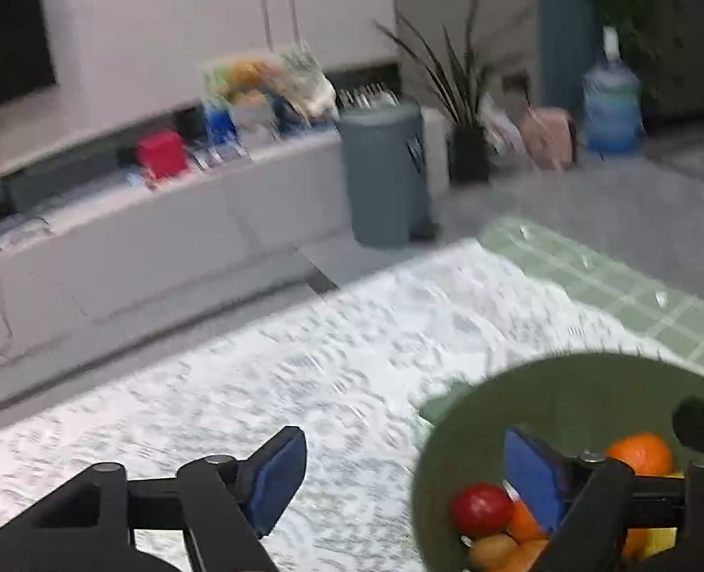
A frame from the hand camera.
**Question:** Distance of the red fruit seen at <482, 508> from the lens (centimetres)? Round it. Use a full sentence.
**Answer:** As far as I can tell, the red fruit seen at <482, 508> is 24 cm from the camera.

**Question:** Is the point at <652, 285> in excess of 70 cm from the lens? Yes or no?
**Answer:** no

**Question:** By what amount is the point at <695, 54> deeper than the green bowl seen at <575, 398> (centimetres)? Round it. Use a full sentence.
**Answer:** Subtracting the depth of the green bowl seen at <575, 398> from that of the point at <695, 54> gives 191 cm.

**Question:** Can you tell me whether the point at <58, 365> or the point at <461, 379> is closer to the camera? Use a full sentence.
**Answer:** When the point at <58, 365> and the point at <461, 379> are compared by distance to the camera, the closer is the point at <461, 379>.

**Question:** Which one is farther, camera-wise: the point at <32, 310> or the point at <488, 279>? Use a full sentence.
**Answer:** Of the point at <32, 310> and the point at <488, 279>, the one with the larger depth is the point at <32, 310>.

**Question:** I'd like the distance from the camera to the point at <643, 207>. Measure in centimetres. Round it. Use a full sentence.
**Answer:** As far as I can tell, the point at <643, 207> is 159 cm from the camera.

